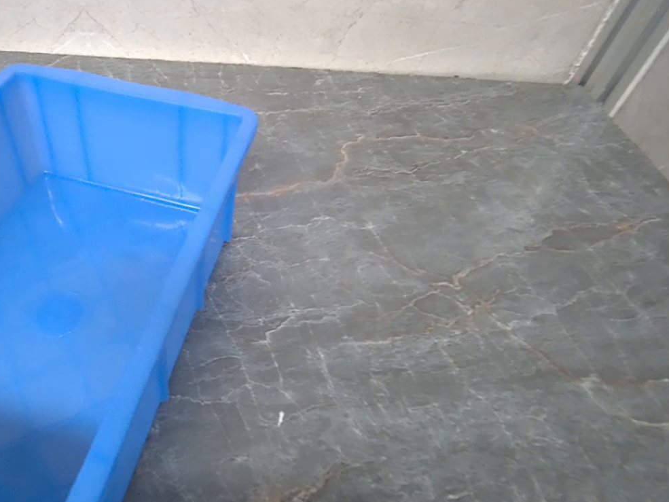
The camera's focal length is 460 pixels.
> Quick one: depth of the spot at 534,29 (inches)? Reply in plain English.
17.9 in.
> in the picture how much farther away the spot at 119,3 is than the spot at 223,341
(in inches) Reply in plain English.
About 6.5 in further away.
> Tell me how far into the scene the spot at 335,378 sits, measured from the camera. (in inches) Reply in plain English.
It's 8.0 in away.
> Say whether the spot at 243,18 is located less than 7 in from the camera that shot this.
nope
